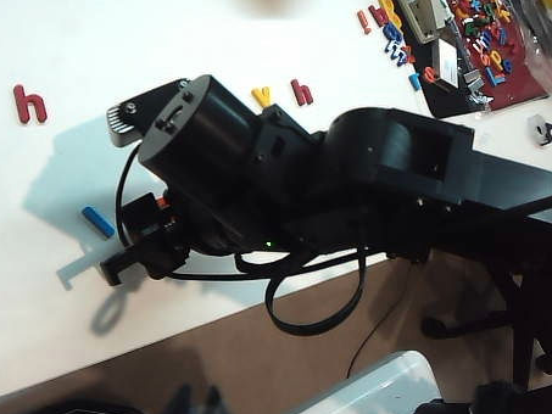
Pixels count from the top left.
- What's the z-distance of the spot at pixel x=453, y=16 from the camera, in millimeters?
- Close to 859 mm.
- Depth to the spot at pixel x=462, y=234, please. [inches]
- Roughly 10.3 in from the viewpoint.
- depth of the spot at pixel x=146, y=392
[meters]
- About 1.187 m.
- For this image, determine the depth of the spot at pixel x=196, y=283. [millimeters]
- The depth is 497 mm.
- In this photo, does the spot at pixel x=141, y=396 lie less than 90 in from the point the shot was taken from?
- Yes.
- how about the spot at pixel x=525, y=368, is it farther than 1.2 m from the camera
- Yes.
